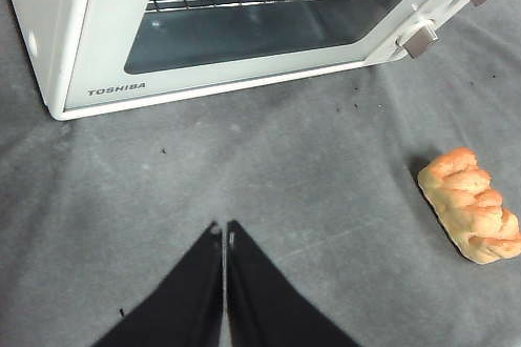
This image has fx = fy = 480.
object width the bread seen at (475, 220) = 5.6 cm
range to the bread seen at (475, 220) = 41.2 cm
